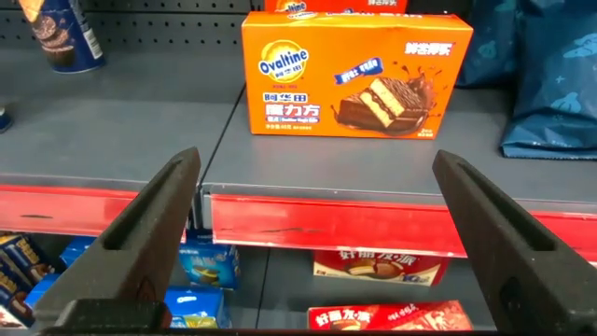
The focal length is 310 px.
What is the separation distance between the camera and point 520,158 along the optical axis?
0.280 meters

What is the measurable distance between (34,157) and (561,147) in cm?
47.0

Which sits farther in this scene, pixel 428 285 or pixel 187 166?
pixel 428 285

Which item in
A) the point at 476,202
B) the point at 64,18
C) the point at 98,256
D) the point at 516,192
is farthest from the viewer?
the point at 64,18

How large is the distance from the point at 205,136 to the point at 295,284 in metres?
0.449

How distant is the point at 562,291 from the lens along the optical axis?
6.6 cm

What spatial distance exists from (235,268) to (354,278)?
25.2cm

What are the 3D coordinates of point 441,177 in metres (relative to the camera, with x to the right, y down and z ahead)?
(0.058, 0.004, 0.122)

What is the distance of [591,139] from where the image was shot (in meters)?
0.258

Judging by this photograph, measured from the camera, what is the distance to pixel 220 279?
0.602 m

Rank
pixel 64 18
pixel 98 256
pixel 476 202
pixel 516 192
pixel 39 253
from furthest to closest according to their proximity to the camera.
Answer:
pixel 39 253 > pixel 64 18 > pixel 516 192 > pixel 476 202 > pixel 98 256

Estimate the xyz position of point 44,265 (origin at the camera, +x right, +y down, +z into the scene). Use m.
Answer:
(-0.492, 0.192, 0.589)

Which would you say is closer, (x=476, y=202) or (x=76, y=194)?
(x=476, y=202)

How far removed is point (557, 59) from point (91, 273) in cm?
36.2

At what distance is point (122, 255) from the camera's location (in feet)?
0.240

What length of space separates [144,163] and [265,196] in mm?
114

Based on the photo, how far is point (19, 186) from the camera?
0.251 meters

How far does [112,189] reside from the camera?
0.820ft

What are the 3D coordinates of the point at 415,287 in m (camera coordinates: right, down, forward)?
(0.248, 0.252, 0.638)

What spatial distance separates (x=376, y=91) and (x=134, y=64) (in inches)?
13.63

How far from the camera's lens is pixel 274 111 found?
0.925 feet

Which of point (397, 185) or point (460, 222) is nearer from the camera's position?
point (460, 222)

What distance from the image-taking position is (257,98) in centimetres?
27.3
